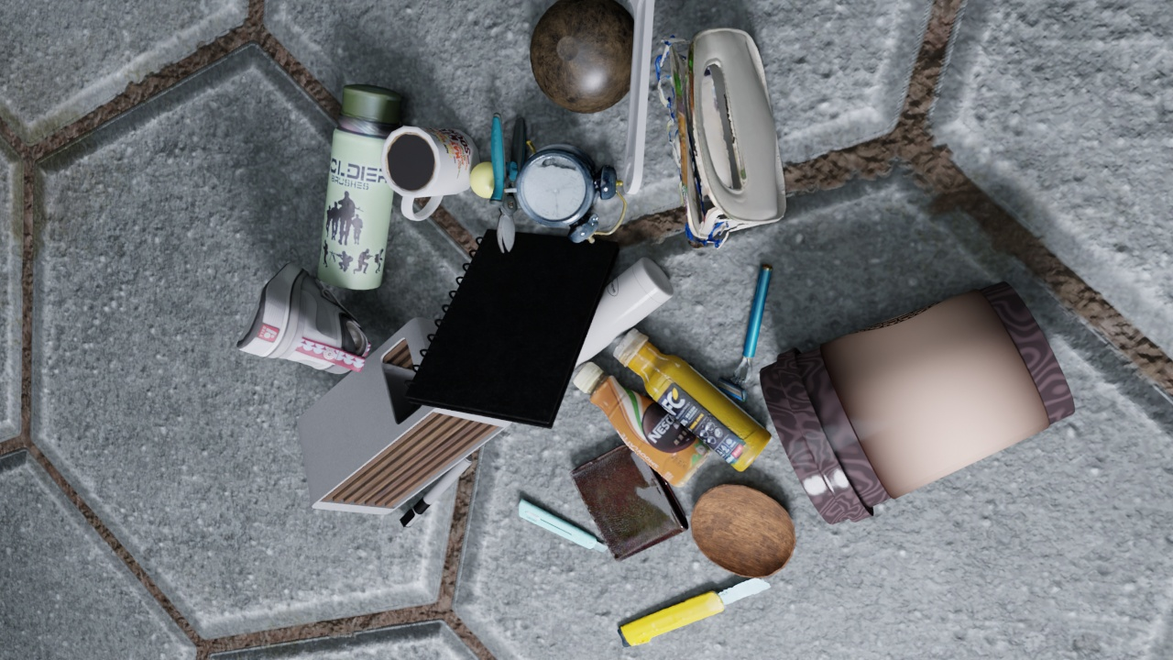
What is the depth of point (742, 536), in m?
0.907
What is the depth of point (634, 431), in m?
0.894
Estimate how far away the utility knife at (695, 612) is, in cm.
96.9
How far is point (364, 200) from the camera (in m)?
0.945
